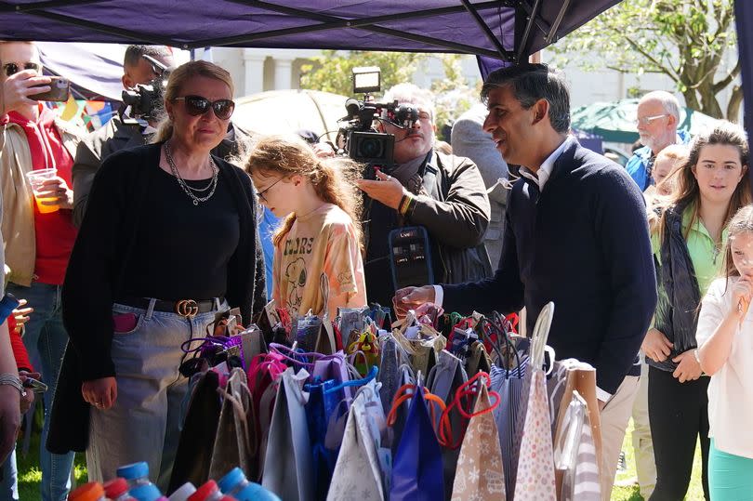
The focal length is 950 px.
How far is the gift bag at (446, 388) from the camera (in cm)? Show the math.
Edges: (446, 350), (446, 500)
True span ~ 36.8 cm
Span in pixels = 500 - 350 = 150 px
Depth = focal length * true span / span in pixels = 950 * 36.8 / 150 = 233.1 cm
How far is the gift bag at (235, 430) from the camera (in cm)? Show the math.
Edges: (236, 368), (227, 472)
True span ~ 24.5 cm
Span in pixels = sqrt((236 - 227)**2 + (472 - 368)**2) = 104 px
Depth = focal length * true span / span in pixels = 950 * 24.5 / 104 = 223.8 cm
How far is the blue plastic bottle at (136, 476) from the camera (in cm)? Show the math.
Edges: (116, 476), (148, 466)
True span ~ 5.4 cm
Span in pixels = sqrt((148 - 116)**2 + (476 - 466)**2) = 34 px
Depth = focal length * true span / span in pixels = 950 * 5.4 / 34 = 150.9 cm
